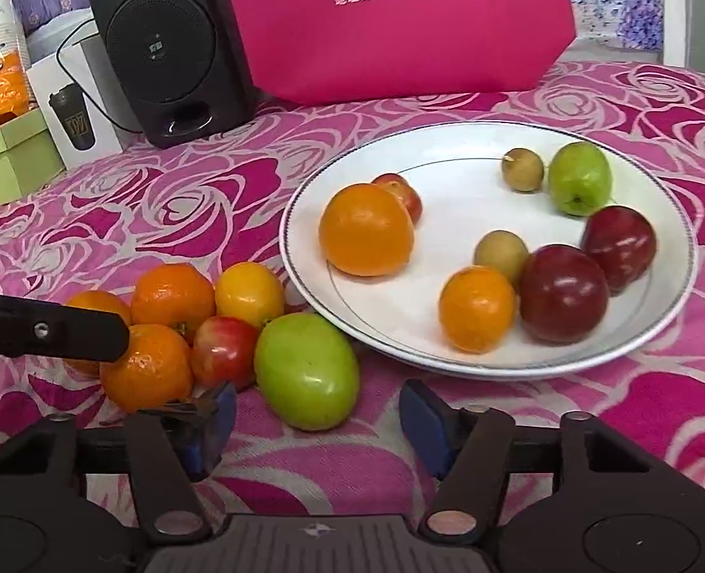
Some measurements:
Q1. How far is the spot at pixel column 605, row 99 from me, looking through this camera, in centimeters? A rough figure will do. Just the number.
A1. 33

Q2. Camera distance of the spot at pixel column 284, row 364, in centimeters? A rough figure will do. Just the number.
A2. 15

Q3. How far is the spot at pixel column 429, row 7 to the spot at pixel column 280, row 501, in centimeters? A rough figure will do. Just the number.
A3. 37

Q4. From this vantage point, how far off is the spot at pixel column 639, row 2, in centimeters? A rough figure will do. Just the number.
A4. 39

Q5. Range to the spot at pixel column 210, row 149, in centimeters? A rough figure will do. Just the number.
A5. 40

Q6. Q: distance between the spot at pixel column 284, row 364 and the spot at pixel column 639, row 2, in centimeters? A rough figure will do. Just the number.
A6. 56

